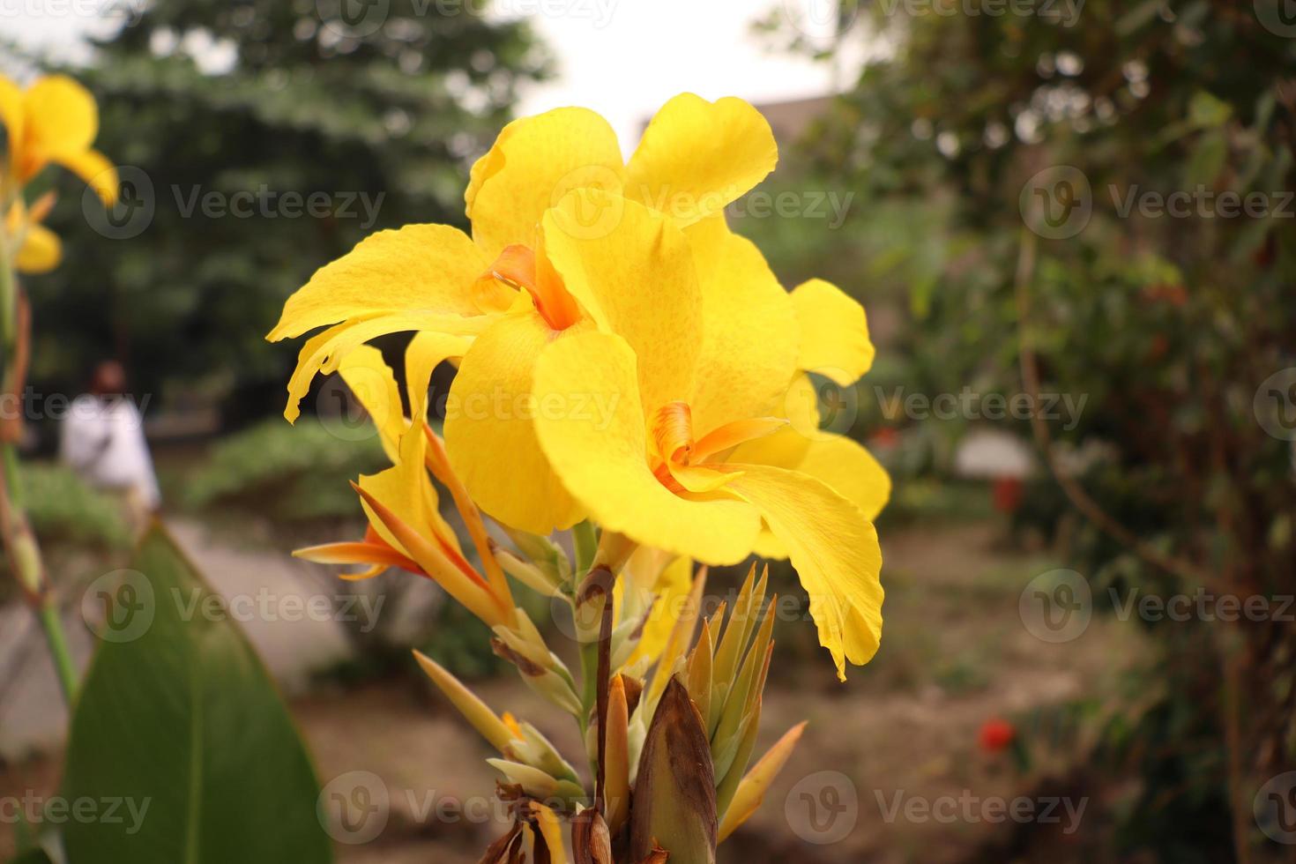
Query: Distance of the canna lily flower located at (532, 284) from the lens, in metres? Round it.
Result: Maybe 0.29 metres.
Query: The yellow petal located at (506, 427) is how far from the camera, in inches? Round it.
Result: 10 inches or so.
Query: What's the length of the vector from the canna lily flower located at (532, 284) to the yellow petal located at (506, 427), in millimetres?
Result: That's roughly 46 millimetres.
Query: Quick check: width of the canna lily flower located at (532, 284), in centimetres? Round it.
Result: 10 centimetres, roughly.
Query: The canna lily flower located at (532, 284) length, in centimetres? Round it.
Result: 14 centimetres.
